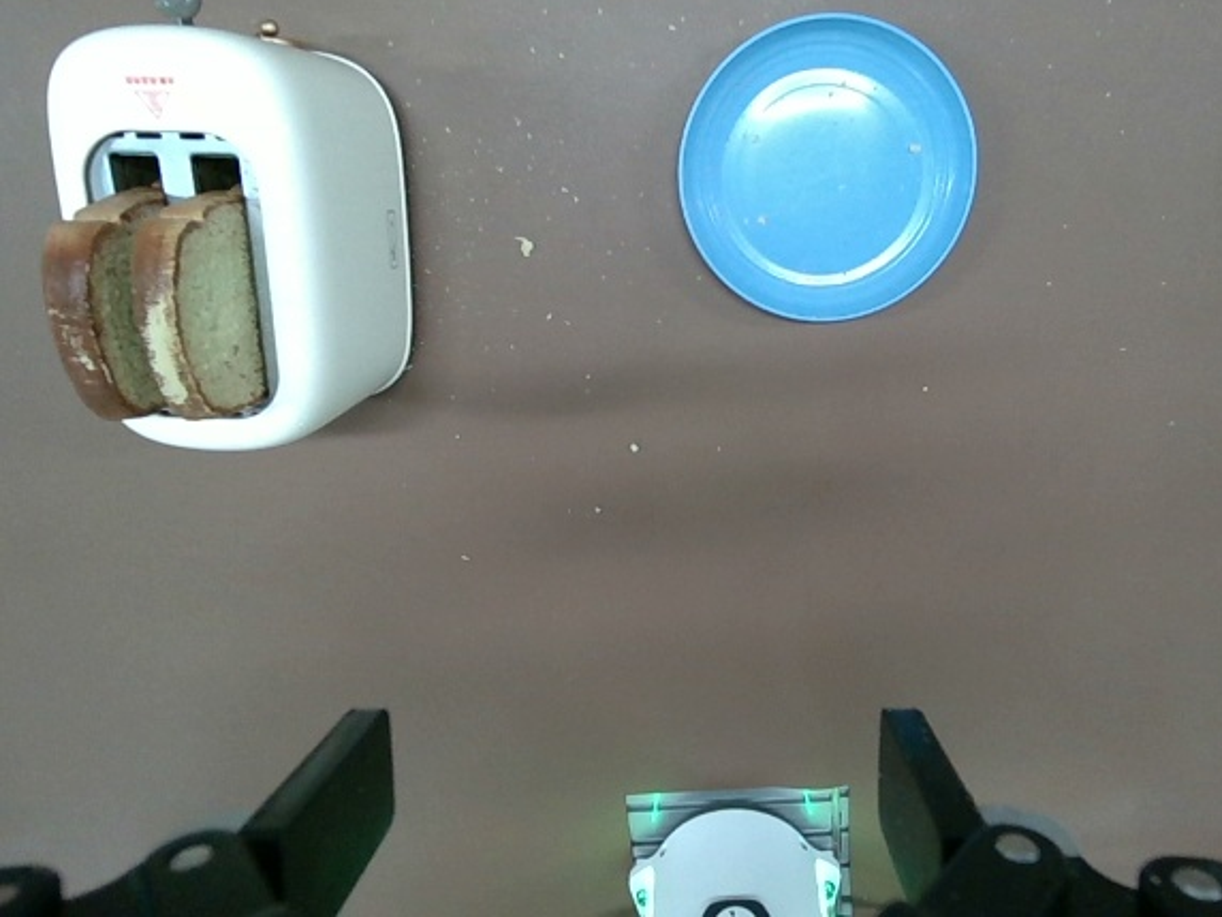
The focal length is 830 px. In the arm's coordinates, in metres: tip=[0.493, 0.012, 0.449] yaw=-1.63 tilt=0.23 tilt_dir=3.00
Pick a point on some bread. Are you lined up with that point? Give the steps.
Bread: pixel (88, 253)
Going straight down, the gripper lands at: (687, 303)
Gap right in the image ≈ -0.264 m
Gap up in the image ≈ 0.069 m
Image right, in the arm's axes = (cos(yaw), sin(yaw)) = (cos(-1.63), sin(-1.63)) = (-0.059, -0.998)
Image up, in the arm's axes = (-sin(yaw), cos(yaw)) = (0.998, -0.059)
Move = gap right × image right + gap up × image up = -0.264 × (-0.059, -0.998) + 0.069 × (0.998, -0.059) = (0.084, 0.259) m
Target = tip + move = (0.493, 0.012) + (0.084, 0.259) = (0.577, 0.271) m
Distance to move = √(0.084² + 0.259²) = 0.272 m
Lined up (within 0.02 m)? 0.272 ≥ 0.02, so no
